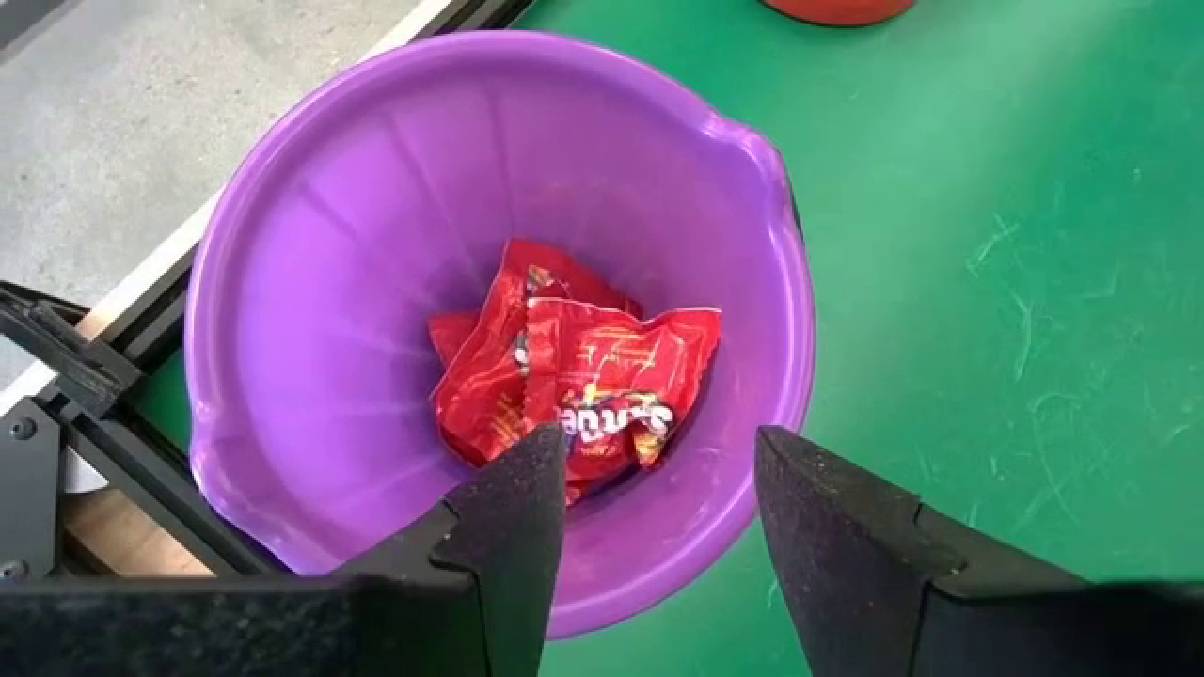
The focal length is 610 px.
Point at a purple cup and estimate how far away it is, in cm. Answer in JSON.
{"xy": [491, 138], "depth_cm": 20.6}
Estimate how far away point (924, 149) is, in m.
0.332
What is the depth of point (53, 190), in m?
1.101
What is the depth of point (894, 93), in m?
0.335
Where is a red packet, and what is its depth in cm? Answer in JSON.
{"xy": [616, 365], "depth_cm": 22.3}
